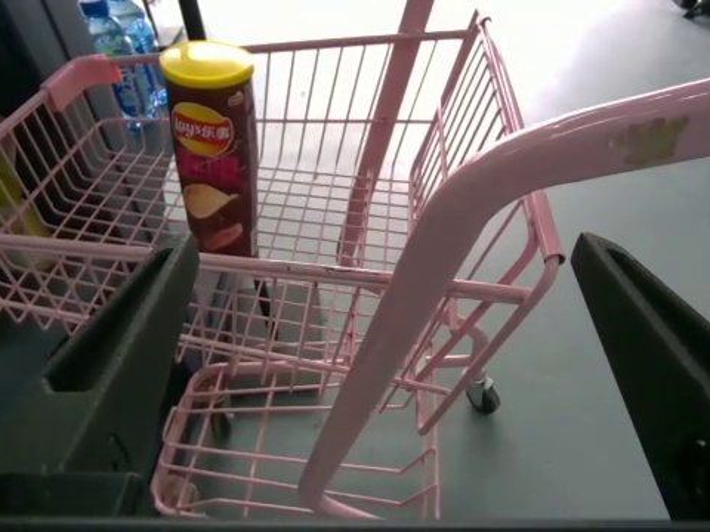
Where in the image do you see any cart basket, and how far from the camera (in mm)? Write 'skip' for anything that's not in the picture. (x=52, y=222), 557 millimeters
Which lies at a shorter distance from the camera: the surface at (x=698, y=237) or the surface at (x=376, y=161)? The nearer one is the surface at (x=376, y=161).
Where in the image do you see the cart handle, and how far from the camera (in mm)? Write 'skip' for anything that's not in the picture. (x=540, y=163), 184 millimeters
Give a pixel on a can, and its distance along the optical axis in mm. Write 'skip' for anything that's not in the picture. (x=210, y=148), 375 millimeters
How far back from the lens is the surface at (x=709, y=98)? No need to be exact. I'd say 160 millimeters.
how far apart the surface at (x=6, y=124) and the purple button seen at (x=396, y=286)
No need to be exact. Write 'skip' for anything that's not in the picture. skip
